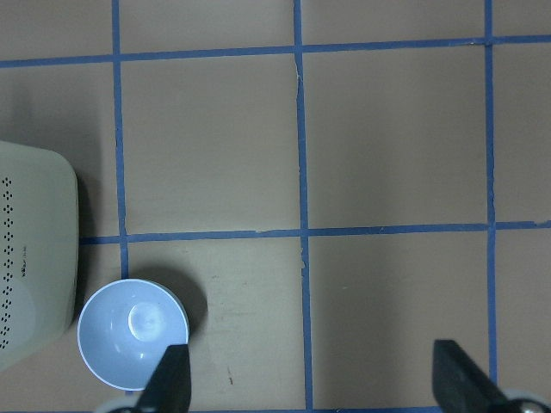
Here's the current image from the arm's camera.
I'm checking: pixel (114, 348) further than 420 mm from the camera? Yep
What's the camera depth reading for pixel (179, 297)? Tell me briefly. Seen from the camera, pixel (179, 297) lies at a depth of 537 mm.
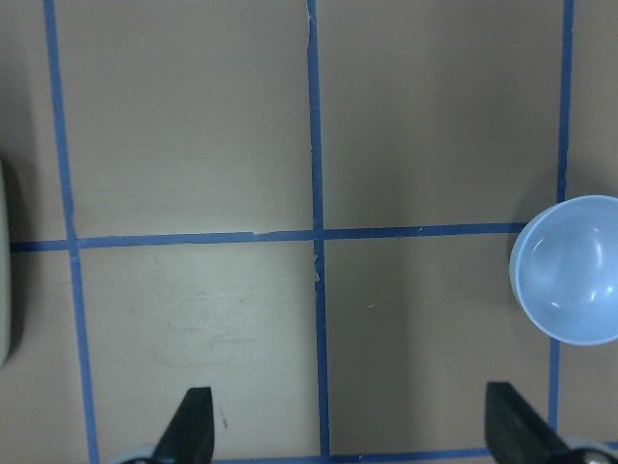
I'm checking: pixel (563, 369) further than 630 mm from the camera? Nope
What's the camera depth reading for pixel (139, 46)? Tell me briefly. Seen from the camera, pixel (139, 46) lies at a depth of 421 mm.
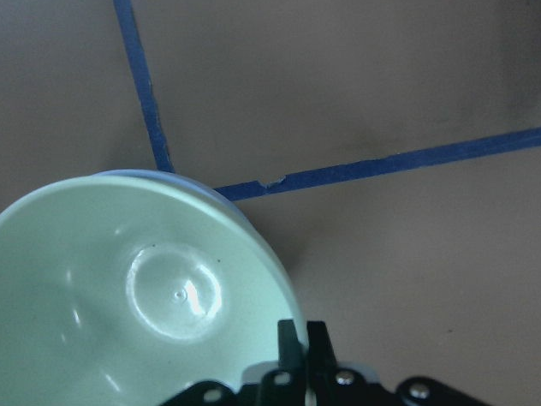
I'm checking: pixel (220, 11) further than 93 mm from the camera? Yep
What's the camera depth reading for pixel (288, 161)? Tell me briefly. Seen from the camera, pixel (288, 161) lies at a depth of 231 mm.
